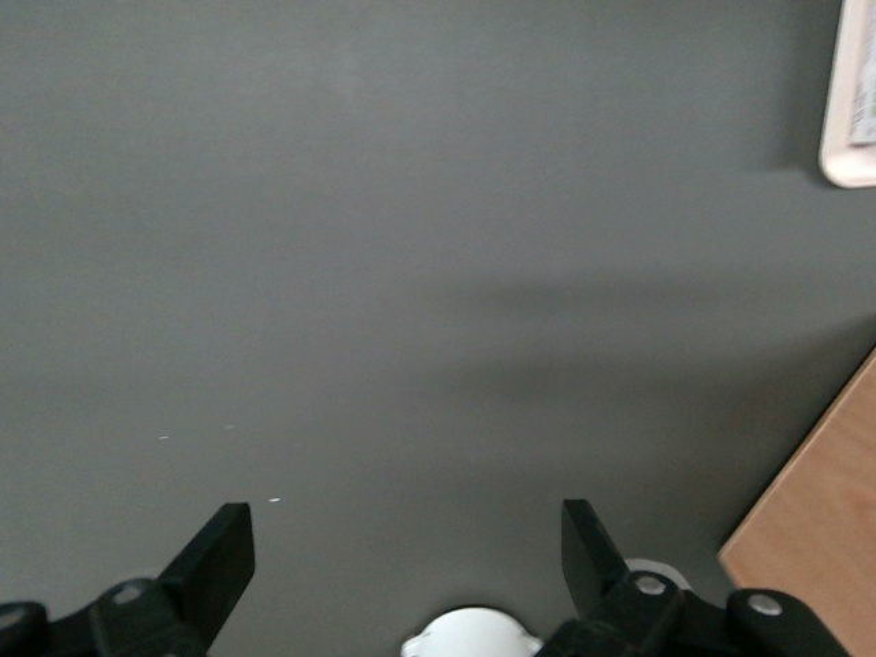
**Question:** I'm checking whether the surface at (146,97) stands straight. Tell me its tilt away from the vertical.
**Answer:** 90 deg

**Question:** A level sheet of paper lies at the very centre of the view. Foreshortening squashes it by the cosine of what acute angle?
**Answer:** 19 deg

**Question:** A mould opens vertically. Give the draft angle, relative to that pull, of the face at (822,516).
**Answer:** 0 deg

